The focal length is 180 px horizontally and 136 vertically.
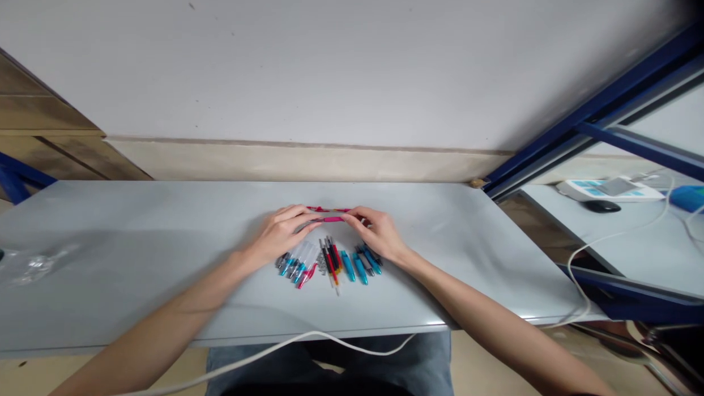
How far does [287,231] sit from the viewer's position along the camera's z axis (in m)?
0.265

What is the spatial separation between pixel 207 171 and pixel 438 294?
0.562 m

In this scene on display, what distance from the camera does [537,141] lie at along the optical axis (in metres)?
0.434

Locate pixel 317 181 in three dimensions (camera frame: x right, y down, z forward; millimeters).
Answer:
(-92, -60, 467)

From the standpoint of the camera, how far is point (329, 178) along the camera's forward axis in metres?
0.469

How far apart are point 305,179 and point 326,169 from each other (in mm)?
67

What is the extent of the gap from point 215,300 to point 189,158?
0.384m

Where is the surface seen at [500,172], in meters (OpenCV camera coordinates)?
(0.378, -0.087, 0.505)

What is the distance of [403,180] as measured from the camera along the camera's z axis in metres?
0.511

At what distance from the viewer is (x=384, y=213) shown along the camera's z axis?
30.4 centimetres

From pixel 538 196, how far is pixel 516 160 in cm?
26.1

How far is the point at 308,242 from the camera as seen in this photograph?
1.123 ft

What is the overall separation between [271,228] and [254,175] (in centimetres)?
24.2

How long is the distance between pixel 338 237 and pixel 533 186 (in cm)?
67.1

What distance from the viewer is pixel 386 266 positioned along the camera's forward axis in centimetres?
32.9

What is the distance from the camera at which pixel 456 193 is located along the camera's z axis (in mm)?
501

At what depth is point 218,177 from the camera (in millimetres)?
414

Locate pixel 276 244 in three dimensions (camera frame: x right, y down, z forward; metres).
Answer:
(-0.115, 0.093, 0.263)
